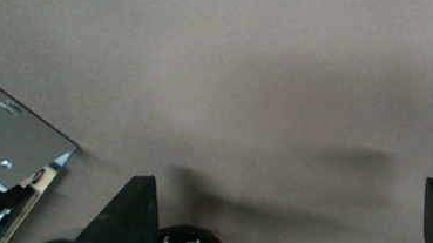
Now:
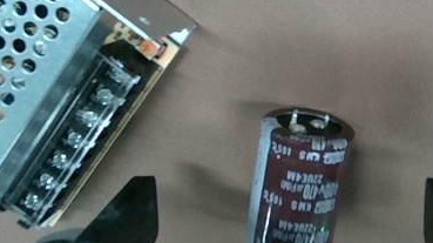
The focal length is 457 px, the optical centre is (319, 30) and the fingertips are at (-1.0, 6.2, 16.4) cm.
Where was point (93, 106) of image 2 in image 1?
out of view
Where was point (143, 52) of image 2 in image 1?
[12, 186]
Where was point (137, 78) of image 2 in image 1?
[7, 210]
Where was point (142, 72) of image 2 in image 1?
[12, 205]
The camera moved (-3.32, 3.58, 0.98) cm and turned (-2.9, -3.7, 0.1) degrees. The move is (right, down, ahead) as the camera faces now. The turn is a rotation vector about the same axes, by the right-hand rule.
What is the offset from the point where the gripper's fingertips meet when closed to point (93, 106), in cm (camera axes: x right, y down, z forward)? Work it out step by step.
Same point in image 1: out of view, so can't triangulate
Depth by eye ≈ 14.6 cm
Right of the camera = (x − centre x) × depth / focal length = (93 − 319) × 14.6 / 457 = -7.2 cm
Down from the camera = (y − centre y) × depth / focal length = (106 − 30) × 14.6 / 457 = 2.4 cm
Offset = (right, down, depth) − fingertips = (-7.2, 2.4, 14.6) − (-1.0, 6.2, 16.4) = (-6.2, -3.8, -1.8) cm
Between the fingers? no
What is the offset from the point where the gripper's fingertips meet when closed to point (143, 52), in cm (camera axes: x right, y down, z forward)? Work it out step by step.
Same point in image 1: (12, 186)
Lens distortion: small
Corrected for the turn = (12, 186) rotated by (2.9, 3.7, -0.1) degrees = (58, 156)
Disparity in y = 156 − 52 = 104 px
Pixels from centre = 156 − 30 = 126 px
Depth = (focal length × move down − pixels from centre × move ahead) / disparity = (457 × 3.58 − 126 × 0.98) / 104 = (1636.06 − 123.48) / 104 = 1512.58 / 104 = 14.5 cm
Right of the camera = (x − centre x) × depth / focal length = (143 − 319) × 14.5 / 457 = -5.6 cm
Down from the camera = (y − centre y) × depth / focal length = (52 − 30) × 14.5 / 457 = 0.7 cm
Offset = (right, down, depth) − fingertips = (-5.6, 0.7, 14.5) − (-1.0, 6.2, 16.4) = (-4.6, -5.5, -1.9) cm
Between the fingers? no
